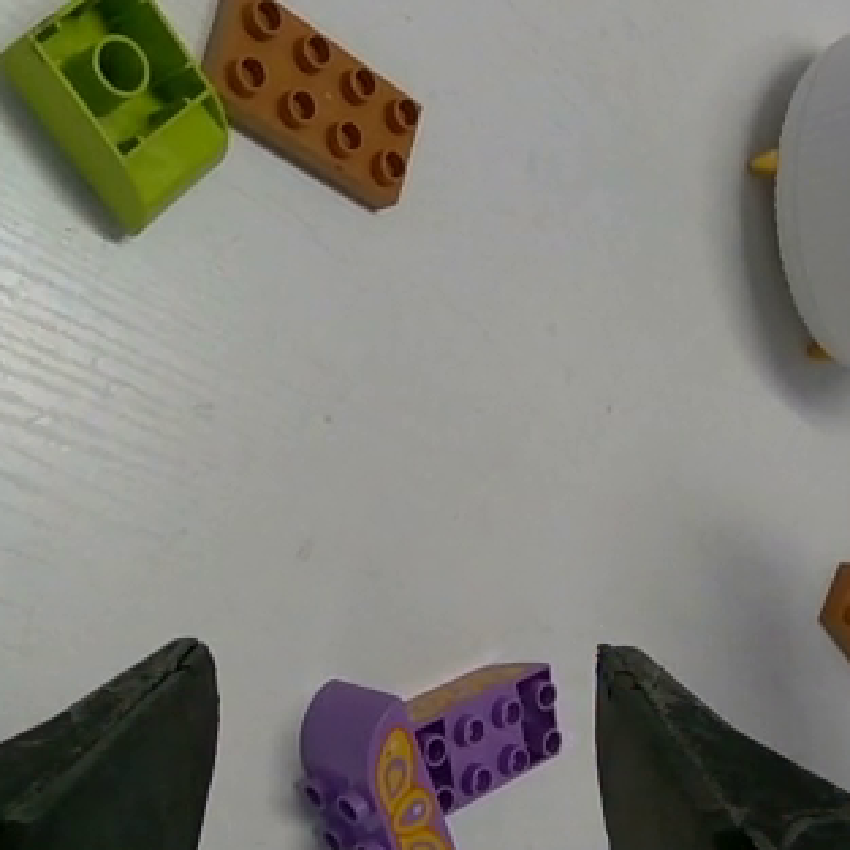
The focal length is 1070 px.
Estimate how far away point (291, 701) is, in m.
0.301
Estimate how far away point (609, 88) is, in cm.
37.5
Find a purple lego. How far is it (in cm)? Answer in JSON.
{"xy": [392, 767], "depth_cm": 28.7}
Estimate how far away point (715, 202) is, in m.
0.421
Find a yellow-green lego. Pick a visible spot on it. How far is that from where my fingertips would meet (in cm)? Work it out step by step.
Where the fingertips would meet: pixel (402, 668), depth ≈ 14.9 cm
Yellow-green lego: pixel (101, 69), depth ≈ 24.2 cm
Forward = object depth − fingertip depth = 24.2 − 14.9 = 9.3 cm
Right of the fingertips ≈ -7.2 cm
Down from the fingertips ≈ -12.6 cm
Straight-line distance = √(forward² + right² + down²) = √(9.3² + (-7.2)² + (-12.6)²) = 17.2 cm
